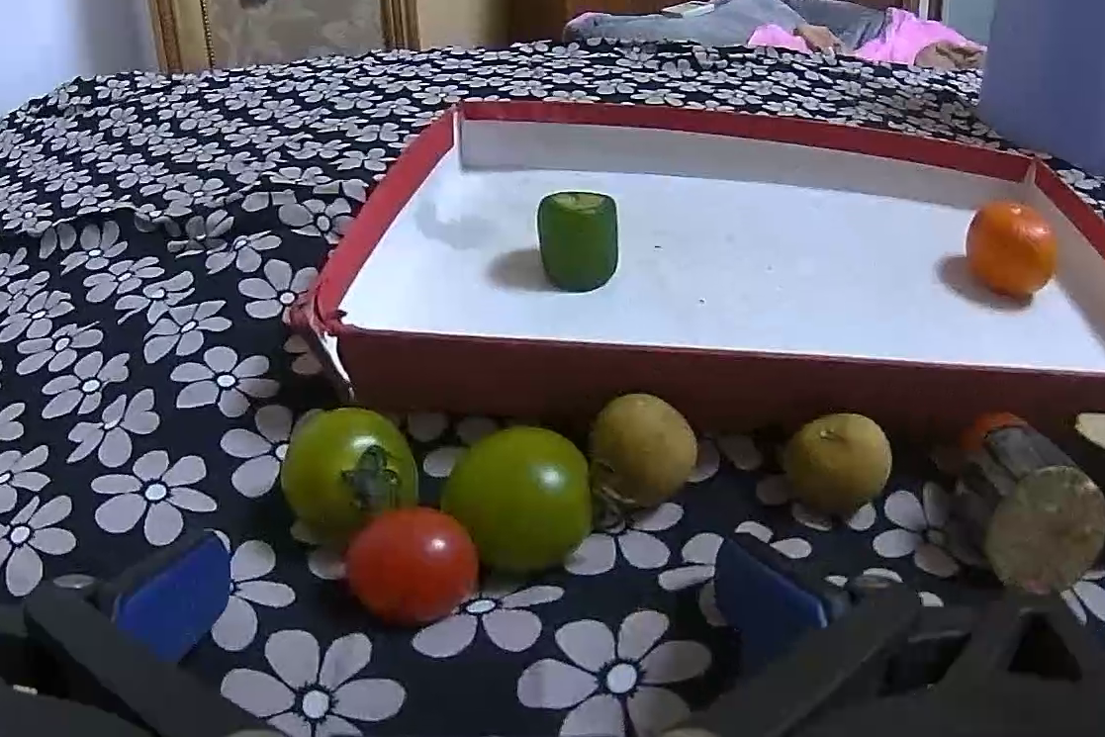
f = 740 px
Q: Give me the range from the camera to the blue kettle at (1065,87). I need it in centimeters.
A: 38.6
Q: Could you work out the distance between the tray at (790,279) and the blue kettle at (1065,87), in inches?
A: 15.0
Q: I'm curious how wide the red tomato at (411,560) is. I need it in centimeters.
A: 2.6
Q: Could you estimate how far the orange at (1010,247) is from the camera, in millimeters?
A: 237
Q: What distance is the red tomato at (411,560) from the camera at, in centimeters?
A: 14.5
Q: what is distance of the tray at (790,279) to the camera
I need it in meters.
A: 0.264
